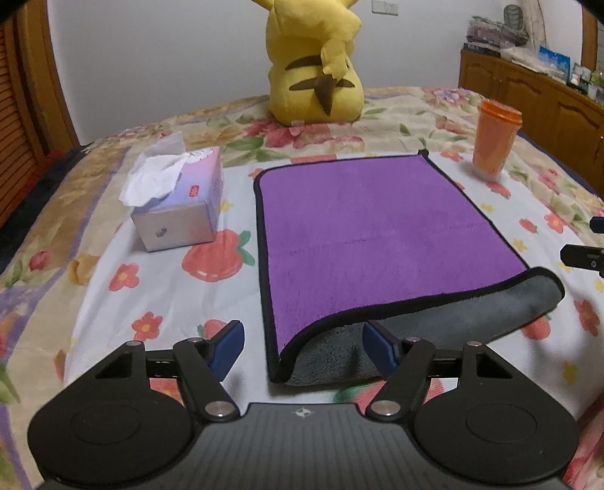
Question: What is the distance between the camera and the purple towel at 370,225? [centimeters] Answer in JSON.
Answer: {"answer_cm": 30.9}

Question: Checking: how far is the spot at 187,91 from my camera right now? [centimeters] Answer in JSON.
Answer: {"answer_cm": 127.5}

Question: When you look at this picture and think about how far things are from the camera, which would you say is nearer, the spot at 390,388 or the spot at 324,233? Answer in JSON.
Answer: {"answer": "spot at 390,388"}

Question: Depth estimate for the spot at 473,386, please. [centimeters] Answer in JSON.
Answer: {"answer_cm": 6.2}

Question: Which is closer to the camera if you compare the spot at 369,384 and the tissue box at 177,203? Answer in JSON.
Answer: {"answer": "spot at 369,384"}

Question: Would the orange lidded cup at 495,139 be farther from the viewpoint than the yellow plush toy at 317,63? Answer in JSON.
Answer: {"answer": false}

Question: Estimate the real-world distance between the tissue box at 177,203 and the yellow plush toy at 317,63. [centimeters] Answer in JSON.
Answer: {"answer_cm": 48.0}

